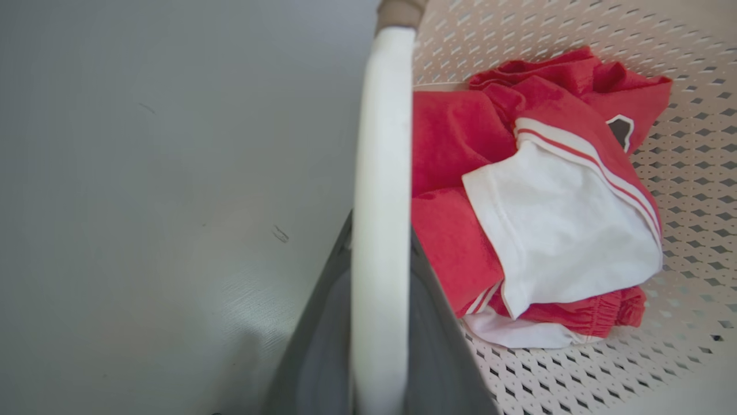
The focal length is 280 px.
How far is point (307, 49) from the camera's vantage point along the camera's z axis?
27.9 cm

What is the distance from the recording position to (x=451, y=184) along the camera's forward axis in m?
0.146

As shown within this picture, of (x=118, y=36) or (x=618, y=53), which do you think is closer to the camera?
(x=618, y=53)

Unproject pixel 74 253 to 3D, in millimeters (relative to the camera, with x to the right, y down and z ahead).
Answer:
(-288, 55, 264)

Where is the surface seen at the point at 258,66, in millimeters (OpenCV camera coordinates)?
(-112, -136, 289)

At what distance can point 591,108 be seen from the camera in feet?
0.486

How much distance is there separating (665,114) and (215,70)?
1.298 feet

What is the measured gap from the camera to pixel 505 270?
0.138 m

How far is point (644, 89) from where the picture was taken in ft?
0.542

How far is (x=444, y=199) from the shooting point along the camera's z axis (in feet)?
0.450

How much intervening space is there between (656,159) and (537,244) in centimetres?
15.7

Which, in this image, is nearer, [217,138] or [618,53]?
[618,53]

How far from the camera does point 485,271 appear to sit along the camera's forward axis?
0.137m

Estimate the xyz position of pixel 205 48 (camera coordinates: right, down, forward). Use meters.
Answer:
(-0.176, -0.165, 0.304)

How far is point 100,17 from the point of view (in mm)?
291

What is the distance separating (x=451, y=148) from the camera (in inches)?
5.56

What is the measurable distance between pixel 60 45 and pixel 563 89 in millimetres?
467

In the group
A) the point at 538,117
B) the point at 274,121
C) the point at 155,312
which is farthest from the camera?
the point at 274,121

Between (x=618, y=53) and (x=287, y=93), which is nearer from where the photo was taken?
(x=618, y=53)

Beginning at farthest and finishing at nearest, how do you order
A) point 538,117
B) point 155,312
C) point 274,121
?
point 274,121
point 155,312
point 538,117

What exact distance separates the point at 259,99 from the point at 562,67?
0.841 ft

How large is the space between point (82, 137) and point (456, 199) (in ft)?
1.282
